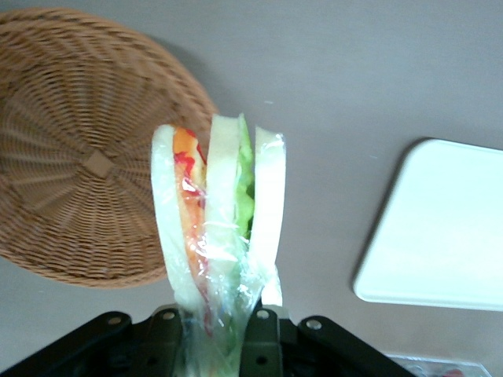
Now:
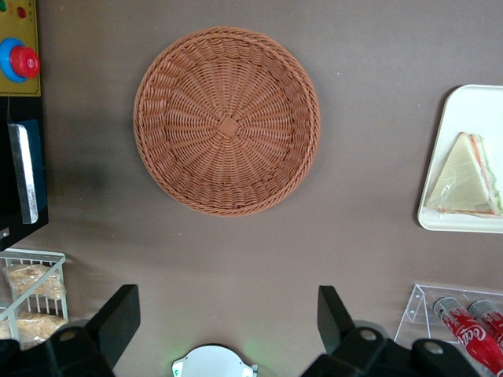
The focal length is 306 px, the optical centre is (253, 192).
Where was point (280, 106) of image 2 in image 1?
hidden
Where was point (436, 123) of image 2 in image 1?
[391, 180]
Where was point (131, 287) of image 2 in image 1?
on the gripper
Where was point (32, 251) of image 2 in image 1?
out of view
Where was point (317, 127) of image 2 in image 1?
hidden
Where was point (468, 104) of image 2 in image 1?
[433, 162]
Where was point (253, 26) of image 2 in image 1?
[138, 12]
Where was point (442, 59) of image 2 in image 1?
[410, 100]
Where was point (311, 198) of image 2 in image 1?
hidden
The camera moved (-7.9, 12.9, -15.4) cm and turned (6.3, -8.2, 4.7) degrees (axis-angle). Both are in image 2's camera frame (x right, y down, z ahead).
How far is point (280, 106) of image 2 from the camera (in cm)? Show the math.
In image 1: hidden, so can't triangulate
Depth by eye ≈ 50.6 cm
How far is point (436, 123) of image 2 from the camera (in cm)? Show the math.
In image 1: (391, 180)
Lens distortion: small
Without the rotation = (391, 180) rotated by (-6.3, 8.2, -4.7) degrees = (447, 200)
Parallax in y = 200 − 123 = 77 px
Pixels from centre = 200 − 192 = 8 px
Depth = (focal length × move down − pixels from centre × move ahead) / parallax = (306 × 12.9 − 8 × (-15.4)) / 77 = (3947.4 − (-123.2)) / 77 = 4070.6 / 77 = 52.9 cm
